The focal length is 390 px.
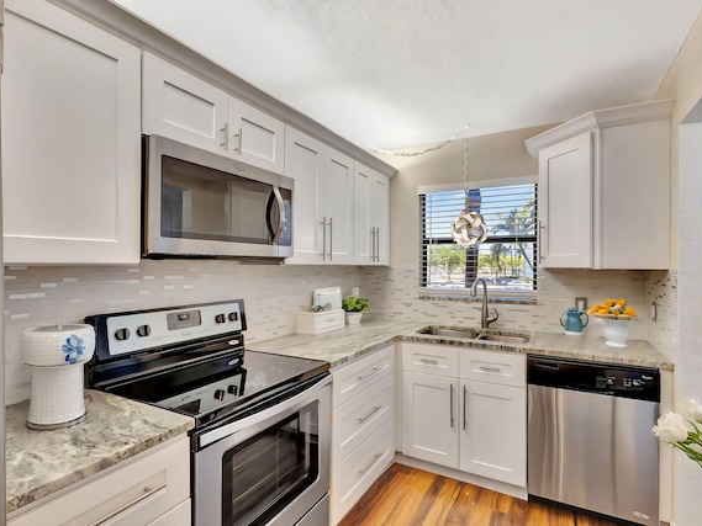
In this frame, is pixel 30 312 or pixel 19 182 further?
pixel 30 312

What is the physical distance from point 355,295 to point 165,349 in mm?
1779

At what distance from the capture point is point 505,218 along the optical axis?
3.04m

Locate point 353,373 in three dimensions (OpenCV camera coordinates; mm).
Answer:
(16, 606, 2108)

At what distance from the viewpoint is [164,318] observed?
177 cm

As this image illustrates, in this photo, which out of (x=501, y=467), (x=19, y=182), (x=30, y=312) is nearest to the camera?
(x=19, y=182)

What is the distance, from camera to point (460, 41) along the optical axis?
1783mm

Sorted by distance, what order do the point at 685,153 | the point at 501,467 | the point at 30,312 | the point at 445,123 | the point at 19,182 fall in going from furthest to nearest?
1. the point at 445,123
2. the point at 501,467
3. the point at 685,153
4. the point at 30,312
5. the point at 19,182

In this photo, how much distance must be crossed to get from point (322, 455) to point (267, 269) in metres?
1.16

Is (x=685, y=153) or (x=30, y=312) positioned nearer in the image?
(x=30, y=312)

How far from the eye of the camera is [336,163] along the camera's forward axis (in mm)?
2623

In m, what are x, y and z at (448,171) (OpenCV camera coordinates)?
(0.82, -0.77, 3.23)

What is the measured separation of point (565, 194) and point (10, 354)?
281 centimetres

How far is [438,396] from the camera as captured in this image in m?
2.49

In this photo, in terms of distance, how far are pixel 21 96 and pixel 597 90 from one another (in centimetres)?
272

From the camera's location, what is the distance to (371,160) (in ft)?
9.99

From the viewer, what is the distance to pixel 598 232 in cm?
221

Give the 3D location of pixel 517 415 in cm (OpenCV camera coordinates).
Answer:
(98, 90, 225)

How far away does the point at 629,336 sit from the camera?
2.47m

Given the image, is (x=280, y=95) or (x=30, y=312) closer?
(x=30, y=312)

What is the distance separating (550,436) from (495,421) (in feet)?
1.00

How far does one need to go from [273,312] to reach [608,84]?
7.97 ft

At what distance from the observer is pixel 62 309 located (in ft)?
4.81
